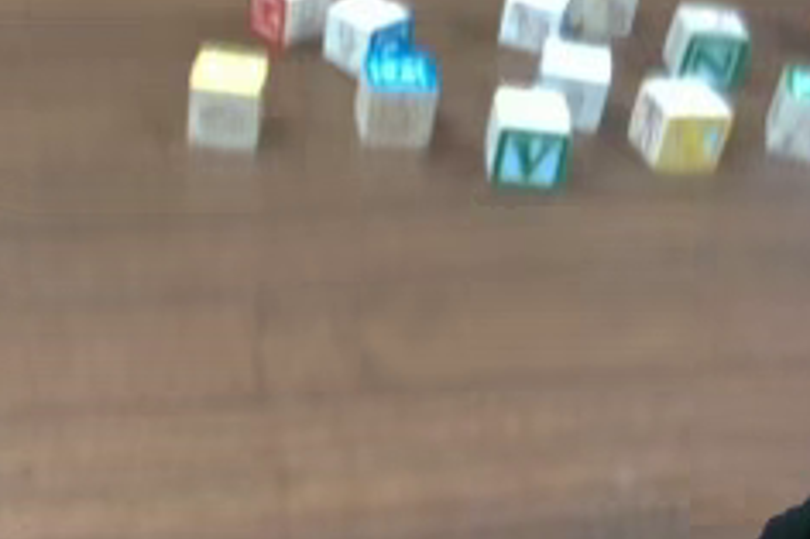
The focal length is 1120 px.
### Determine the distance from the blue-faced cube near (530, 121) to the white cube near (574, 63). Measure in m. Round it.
0.06

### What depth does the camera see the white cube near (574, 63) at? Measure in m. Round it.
0.50

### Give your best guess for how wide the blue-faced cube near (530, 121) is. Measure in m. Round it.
0.03

